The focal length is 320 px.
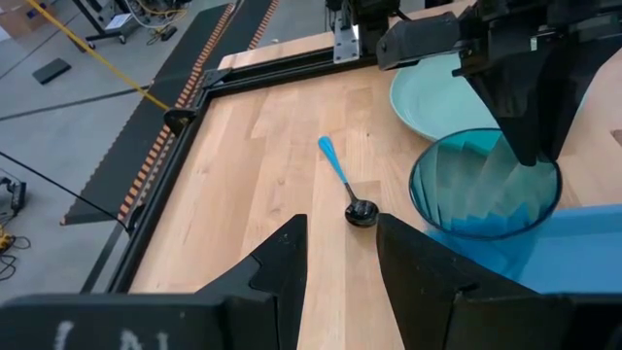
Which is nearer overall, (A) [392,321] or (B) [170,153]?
(A) [392,321]

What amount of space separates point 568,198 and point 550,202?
0.206m

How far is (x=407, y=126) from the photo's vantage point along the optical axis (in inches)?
18.90

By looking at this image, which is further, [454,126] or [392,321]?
[454,126]

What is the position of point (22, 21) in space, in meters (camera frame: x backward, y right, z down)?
(-4.901, -4.554, -2.447)

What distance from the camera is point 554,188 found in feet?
0.628

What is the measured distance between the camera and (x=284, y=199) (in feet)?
1.497

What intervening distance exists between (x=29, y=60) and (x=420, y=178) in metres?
6.296

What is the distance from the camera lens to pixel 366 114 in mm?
524

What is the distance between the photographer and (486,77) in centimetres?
19.3

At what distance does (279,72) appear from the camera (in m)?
0.657

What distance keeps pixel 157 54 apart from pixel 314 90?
11.334ft

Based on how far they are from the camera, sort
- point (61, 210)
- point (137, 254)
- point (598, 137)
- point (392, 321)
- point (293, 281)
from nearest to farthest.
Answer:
point (293, 281) → point (392, 321) → point (598, 137) → point (137, 254) → point (61, 210)

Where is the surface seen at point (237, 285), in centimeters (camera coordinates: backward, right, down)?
(-6.1, -1.5, 2.1)

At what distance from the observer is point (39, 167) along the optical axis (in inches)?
99.68

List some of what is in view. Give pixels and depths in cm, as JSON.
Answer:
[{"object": "spoon", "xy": [362, 213], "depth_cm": 38.5}]

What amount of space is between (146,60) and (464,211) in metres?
3.900

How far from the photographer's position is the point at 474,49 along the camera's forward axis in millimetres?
185
